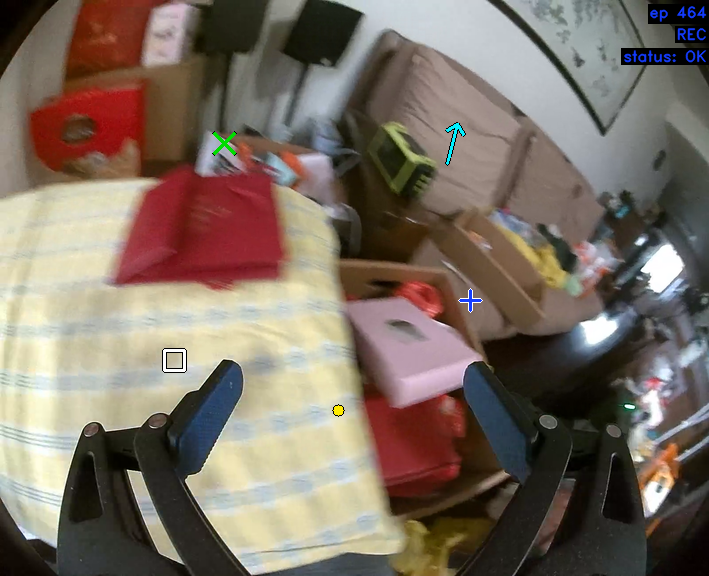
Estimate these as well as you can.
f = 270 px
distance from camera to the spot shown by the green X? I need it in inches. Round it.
22
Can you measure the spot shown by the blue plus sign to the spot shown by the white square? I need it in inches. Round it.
26
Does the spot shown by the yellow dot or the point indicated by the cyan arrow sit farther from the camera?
point indicated by the cyan arrow
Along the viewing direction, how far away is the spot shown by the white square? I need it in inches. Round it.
7
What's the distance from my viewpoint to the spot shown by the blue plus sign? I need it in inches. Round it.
26
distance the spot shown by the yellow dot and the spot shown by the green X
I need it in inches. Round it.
26
